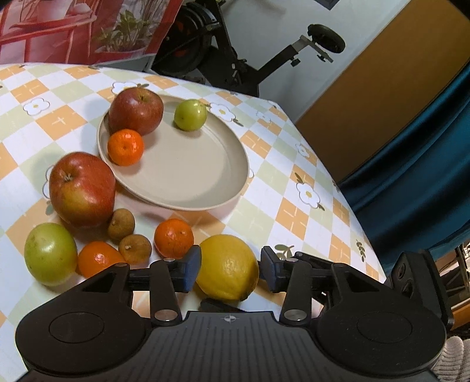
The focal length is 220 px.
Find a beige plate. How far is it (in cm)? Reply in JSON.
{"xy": [206, 188], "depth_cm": 26.2}
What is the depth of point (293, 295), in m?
0.073
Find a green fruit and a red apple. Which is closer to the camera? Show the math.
Green fruit: at (190, 115), depth ~ 27.6 cm
Red apple: at (136, 110), depth ~ 20.5 cm
Comparison: 20.5 < 27.6
Answer: red apple
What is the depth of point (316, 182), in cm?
42.1
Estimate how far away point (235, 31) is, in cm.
111.3
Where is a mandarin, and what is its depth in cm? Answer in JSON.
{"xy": [125, 147], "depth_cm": 19.7}
